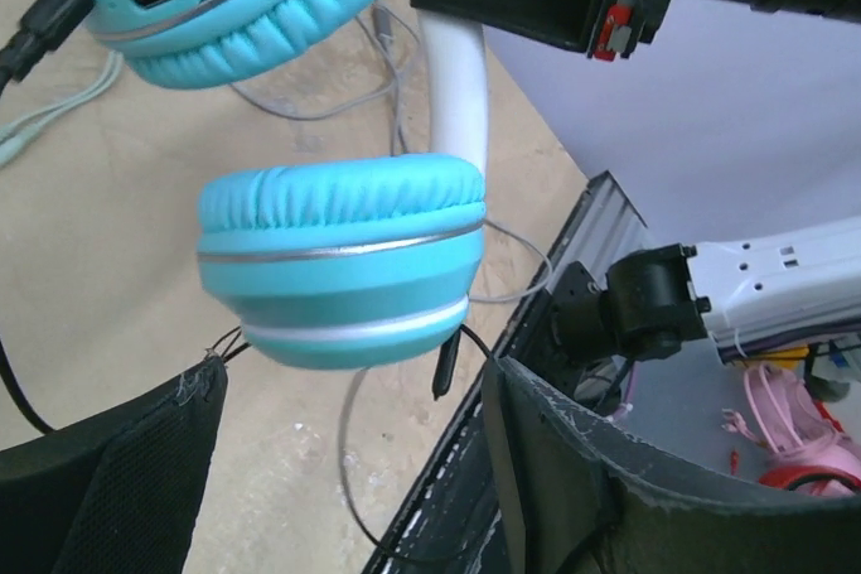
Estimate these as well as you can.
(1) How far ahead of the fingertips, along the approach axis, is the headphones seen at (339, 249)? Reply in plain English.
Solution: Along the gripper's pointing direction, the headphones seen at (339, 249) lies ahead of the fingertips by 6 millimeters.
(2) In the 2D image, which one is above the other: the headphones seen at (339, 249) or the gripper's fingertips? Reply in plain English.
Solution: In the 2D image, the headphones seen at (339, 249) is above the gripper's fingertips.
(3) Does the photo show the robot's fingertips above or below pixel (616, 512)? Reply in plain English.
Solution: The robot's fingertips appear above pixel (616, 512) in the photo.
